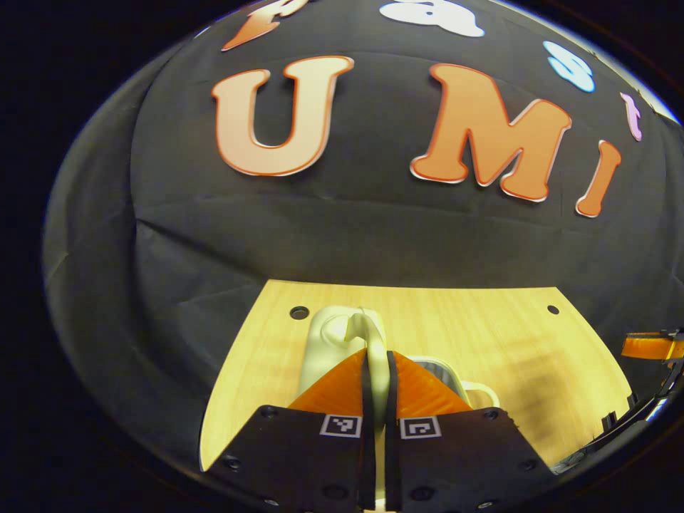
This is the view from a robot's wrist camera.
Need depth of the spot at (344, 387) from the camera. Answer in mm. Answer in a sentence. Looking through the camera, the spot at (344, 387) is about 90 millimeters away.
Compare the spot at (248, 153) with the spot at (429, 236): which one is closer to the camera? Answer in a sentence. Between the spot at (248, 153) and the spot at (429, 236), the lens is nearest to the spot at (248, 153).
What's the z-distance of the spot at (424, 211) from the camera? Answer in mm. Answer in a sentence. In this image, the depth of the spot at (424, 211) is roughly 456 millimeters.
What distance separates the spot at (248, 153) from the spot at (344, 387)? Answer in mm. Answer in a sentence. A straight line from the spot at (248, 153) to the spot at (344, 387) would be 464 millimeters long.
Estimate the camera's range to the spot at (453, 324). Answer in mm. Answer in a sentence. The camera sees the spot at (453, 324) at a depth of 475 millimeters.
